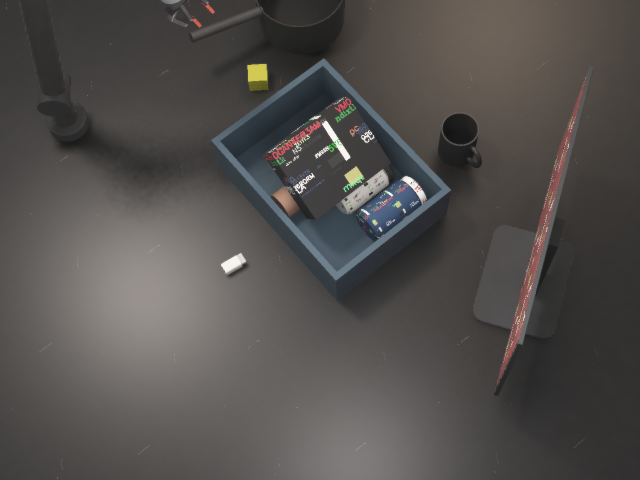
Input: Guess how far the monitor near (515, 259) is from the lens. [m]
Output: 2.31
Input: How far from the camera would you say the mug near (459, 140) is? [m]
Output: 2.42
Input: i need the depth for the point at (394, 108)
[m]
Output: 2.46
Input: Distance of the plug near (233, 264) from the lens? [m]
Output: 2.31
Input: what depth is the box near (327, 158) at
[m]
Output: 2.23
Input: What's the range from the camera to the point at (126, 400)? [m]
Output: 2.23
